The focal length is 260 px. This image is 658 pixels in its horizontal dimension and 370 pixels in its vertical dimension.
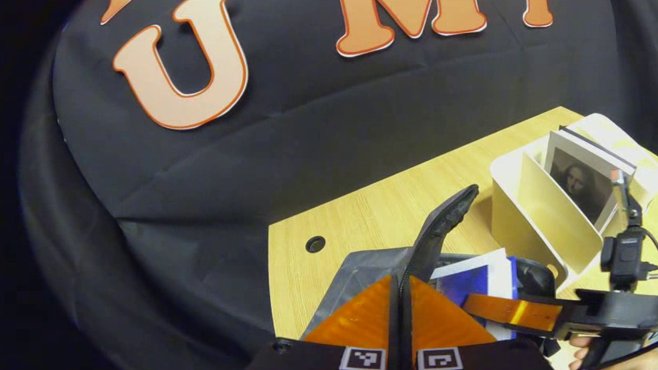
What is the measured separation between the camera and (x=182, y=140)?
479 millimetres

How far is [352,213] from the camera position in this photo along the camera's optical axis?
646 millimetres

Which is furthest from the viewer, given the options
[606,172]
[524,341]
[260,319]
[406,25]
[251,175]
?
[260,319]

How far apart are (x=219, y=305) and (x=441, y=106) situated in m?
0.965

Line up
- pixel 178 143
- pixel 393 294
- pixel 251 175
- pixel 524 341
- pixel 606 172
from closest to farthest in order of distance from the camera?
pixel 524 341 < pixel 393 294 < pixel 606 172 < pixel 178 143 < pixel 251 175

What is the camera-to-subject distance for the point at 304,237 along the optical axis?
645 millimetres

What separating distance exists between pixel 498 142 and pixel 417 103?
0.331 metres

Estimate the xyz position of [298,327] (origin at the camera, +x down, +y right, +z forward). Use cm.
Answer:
(32.6, -8.4, 44.3)

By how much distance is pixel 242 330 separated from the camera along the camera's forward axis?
0.735 m

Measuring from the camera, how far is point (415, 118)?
1.877ft

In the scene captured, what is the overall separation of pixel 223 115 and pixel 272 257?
0.404 m

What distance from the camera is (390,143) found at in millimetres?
605

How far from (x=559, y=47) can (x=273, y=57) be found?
921 millimetres

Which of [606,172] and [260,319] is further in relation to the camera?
[260,319]

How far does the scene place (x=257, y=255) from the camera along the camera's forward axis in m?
0.728

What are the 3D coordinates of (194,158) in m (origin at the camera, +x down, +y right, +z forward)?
(-0.064, -0.312, 0.516)

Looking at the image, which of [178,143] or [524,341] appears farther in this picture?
[178,143]

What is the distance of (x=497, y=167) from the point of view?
342 millimetres

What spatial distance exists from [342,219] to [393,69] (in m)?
0.426

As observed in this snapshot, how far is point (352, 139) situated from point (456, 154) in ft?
1.089

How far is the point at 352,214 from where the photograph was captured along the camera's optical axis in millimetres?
644

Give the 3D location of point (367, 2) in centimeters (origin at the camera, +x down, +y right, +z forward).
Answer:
(-39.3, 4.4, 36.0)

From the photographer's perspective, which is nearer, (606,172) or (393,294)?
(393,294)
